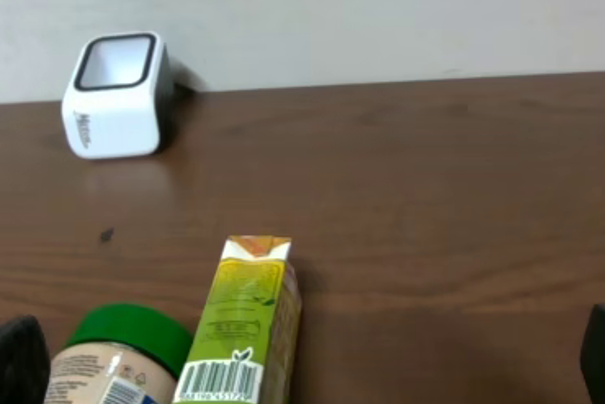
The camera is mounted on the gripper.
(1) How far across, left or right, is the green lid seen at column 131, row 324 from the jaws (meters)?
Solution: Left: 0.079 m
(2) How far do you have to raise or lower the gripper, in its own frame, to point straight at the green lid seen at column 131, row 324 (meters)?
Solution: Down: 0.093 m
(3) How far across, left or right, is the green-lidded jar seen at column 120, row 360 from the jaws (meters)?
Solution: Left: 0.079 m
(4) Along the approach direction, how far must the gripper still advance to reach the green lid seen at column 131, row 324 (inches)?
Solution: 4.5 in
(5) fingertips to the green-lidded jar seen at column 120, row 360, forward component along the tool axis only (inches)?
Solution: 3.8 in
